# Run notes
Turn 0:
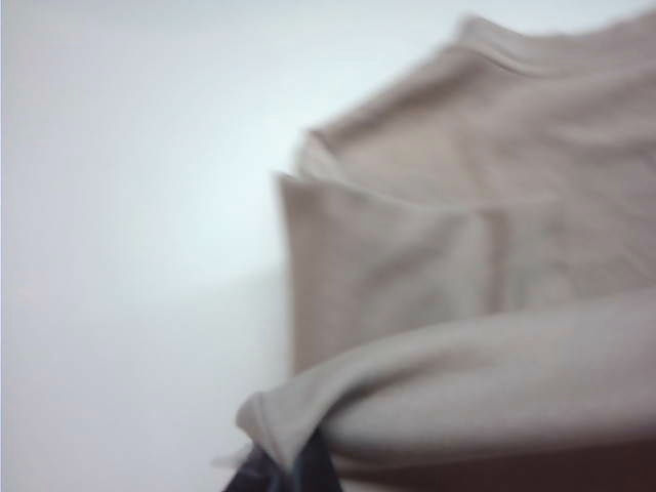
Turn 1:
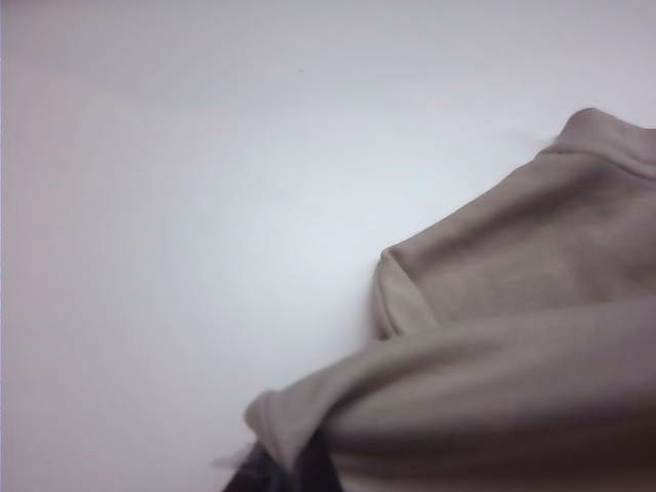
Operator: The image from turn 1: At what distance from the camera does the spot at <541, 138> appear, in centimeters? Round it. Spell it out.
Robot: Twenty-two centimetres.
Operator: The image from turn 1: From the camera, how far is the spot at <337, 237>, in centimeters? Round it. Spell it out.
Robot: Twenty centimetres.
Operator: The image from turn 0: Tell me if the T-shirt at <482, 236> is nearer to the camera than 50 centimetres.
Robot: Yep.
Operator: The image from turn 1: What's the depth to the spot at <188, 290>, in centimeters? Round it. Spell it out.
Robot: Nineteen centimetres.
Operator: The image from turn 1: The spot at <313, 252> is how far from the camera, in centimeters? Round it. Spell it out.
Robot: Twenty centimetres.
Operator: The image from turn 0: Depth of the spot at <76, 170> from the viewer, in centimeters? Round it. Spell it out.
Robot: Twenty-four centimetres.
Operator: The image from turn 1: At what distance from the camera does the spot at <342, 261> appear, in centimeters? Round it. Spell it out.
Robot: Twenty centimetres.
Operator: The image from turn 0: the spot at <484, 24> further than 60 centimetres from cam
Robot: Nope.
